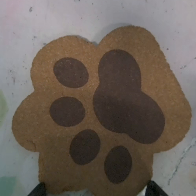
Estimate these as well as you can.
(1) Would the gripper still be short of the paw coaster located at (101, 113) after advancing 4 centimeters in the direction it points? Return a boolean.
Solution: false
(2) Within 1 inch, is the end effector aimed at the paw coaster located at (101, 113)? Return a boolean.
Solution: false
